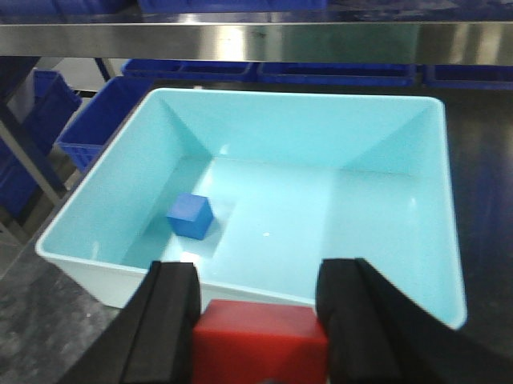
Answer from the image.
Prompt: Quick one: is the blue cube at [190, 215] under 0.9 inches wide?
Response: No

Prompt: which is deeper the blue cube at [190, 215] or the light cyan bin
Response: The blue cube

